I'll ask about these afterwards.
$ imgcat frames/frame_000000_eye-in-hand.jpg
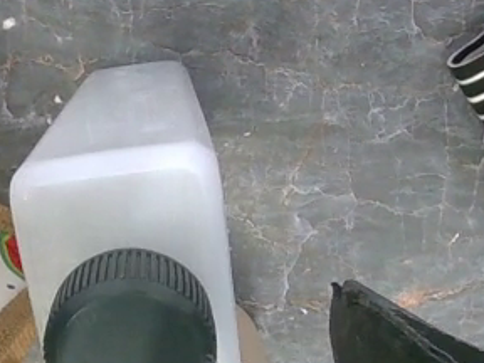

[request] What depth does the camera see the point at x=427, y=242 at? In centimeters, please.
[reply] roughly 32.7 cm
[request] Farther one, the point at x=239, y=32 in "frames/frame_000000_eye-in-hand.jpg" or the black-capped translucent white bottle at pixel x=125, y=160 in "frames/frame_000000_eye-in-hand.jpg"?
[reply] the point at x=239, y=32 in "frames/frame_000000_eye-in-hand.jpg"
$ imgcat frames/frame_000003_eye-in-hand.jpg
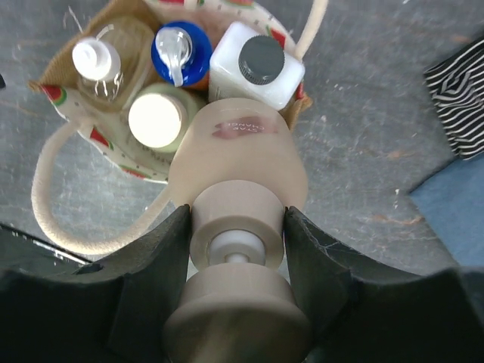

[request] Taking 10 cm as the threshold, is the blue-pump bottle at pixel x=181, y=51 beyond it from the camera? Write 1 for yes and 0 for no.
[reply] 1
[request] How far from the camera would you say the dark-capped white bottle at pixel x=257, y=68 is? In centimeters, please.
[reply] roughly 22.6 cm
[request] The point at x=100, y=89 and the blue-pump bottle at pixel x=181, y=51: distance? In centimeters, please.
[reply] roughly 8.5 cm
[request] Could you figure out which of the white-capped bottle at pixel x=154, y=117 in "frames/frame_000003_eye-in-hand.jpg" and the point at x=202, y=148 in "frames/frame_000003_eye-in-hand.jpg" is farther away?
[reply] the white-capped bottle at pixel x=154, y=117 in "frames/frame_000003_eye-in-hand.jpg"
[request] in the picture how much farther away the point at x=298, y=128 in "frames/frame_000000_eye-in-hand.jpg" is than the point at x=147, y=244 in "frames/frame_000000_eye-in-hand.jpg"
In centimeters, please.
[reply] roughly 16.9 cm
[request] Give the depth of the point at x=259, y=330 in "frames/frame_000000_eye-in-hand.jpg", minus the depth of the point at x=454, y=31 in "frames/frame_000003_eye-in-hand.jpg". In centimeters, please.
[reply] -5.8 cm
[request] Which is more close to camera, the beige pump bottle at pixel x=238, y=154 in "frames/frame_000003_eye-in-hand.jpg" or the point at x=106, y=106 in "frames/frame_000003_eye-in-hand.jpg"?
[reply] the beige pump bottle at pixel x=238, y=154 in "frames/frame_000003_eye-in-hand.jpg"
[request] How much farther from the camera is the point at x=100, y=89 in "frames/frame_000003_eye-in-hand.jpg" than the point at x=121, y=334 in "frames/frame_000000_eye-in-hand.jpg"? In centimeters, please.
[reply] 12.9 cm
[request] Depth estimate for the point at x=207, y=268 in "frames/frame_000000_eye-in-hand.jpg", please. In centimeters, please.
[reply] roughly 13.9 cm
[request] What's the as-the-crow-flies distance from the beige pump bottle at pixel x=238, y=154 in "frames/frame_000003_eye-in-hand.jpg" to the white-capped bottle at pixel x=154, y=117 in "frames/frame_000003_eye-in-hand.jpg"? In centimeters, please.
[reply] roughly 13.4 cm
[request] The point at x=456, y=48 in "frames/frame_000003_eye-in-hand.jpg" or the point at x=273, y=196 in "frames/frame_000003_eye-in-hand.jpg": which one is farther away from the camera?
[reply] the point at x=456, y=48 in "frames/frame_000003_eye-in-hand.jpg"
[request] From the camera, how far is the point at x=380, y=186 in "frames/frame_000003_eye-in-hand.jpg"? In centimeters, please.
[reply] roughly 44.2 cm
